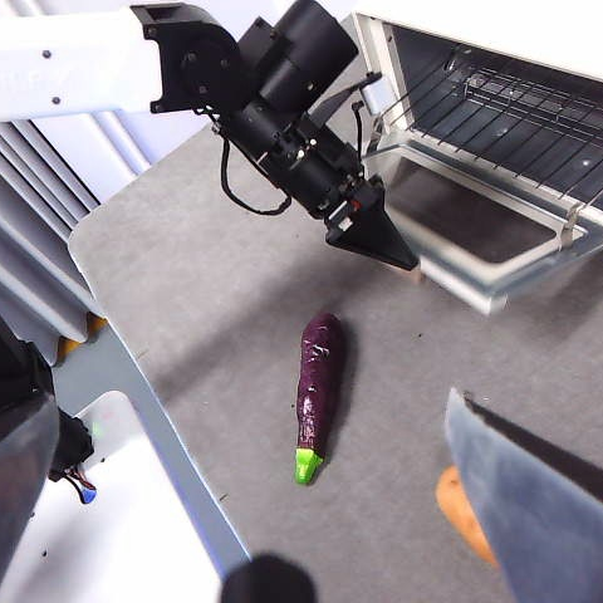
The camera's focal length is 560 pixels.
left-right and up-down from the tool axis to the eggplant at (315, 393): Right 5.2 centimetres, then down 20.1 centimetres.
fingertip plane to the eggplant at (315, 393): 35.5 centimetres.
